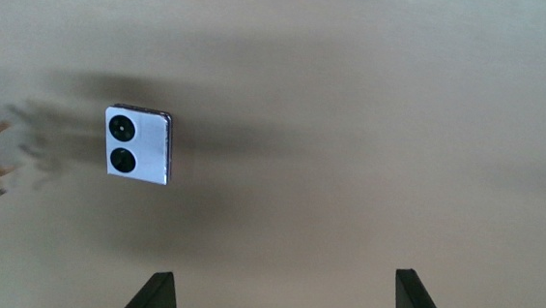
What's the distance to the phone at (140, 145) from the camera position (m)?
About 0.424 m.
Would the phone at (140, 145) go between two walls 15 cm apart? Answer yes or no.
Yes.
